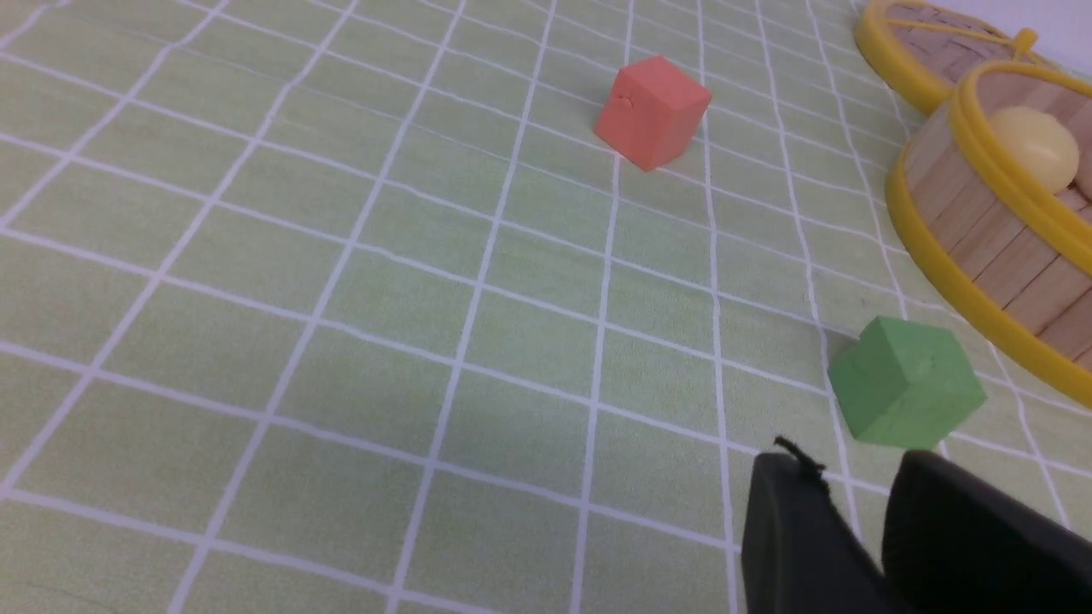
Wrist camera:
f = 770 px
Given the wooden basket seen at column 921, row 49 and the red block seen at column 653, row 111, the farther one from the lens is the wooden basket.
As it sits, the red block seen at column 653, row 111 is 3.6 cm tall.
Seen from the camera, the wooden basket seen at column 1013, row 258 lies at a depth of 34.9 cm.
